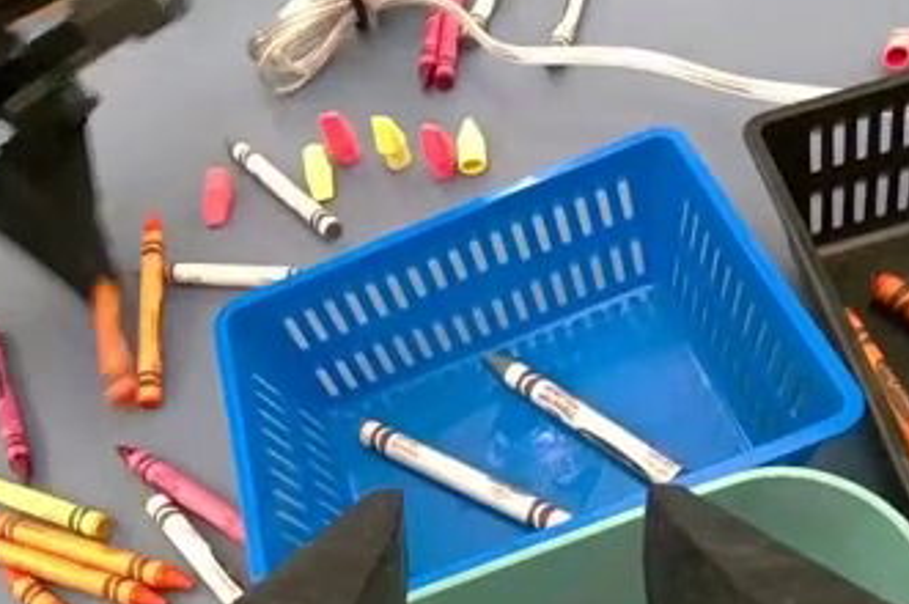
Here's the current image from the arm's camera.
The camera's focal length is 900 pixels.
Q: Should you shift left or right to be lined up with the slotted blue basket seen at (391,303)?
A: left
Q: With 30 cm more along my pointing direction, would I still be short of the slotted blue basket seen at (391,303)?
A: no
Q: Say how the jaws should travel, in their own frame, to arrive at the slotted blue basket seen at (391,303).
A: left: 2.7 cm, down: 2.1 cm, forward: 18.0 cm
